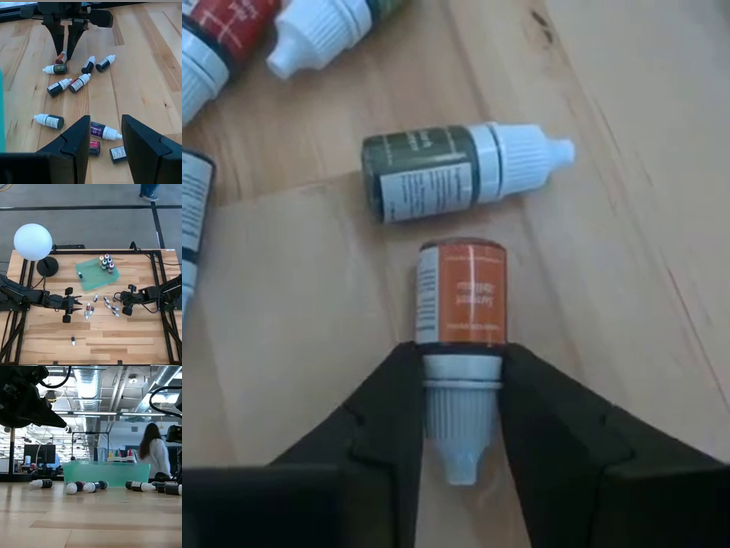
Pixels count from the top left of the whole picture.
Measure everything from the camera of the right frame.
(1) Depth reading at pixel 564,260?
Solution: 122 mm
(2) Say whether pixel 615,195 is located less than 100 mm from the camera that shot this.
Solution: no
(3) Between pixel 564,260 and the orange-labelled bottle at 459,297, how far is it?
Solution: 36 mm
